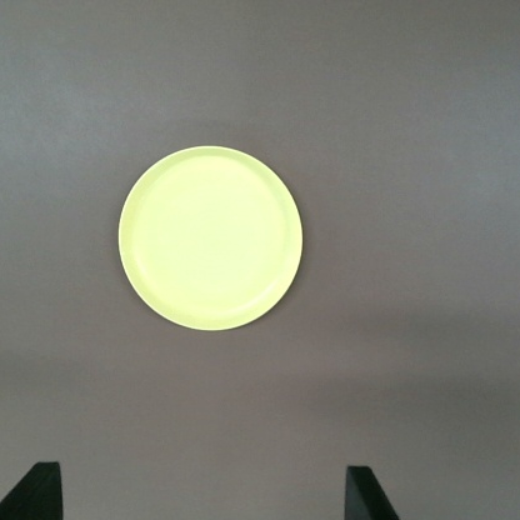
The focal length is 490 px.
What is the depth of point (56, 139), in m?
0.49
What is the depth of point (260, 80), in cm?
47.6
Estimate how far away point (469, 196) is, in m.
0.49
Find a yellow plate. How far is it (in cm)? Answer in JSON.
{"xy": [209, 238], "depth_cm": 50.3}
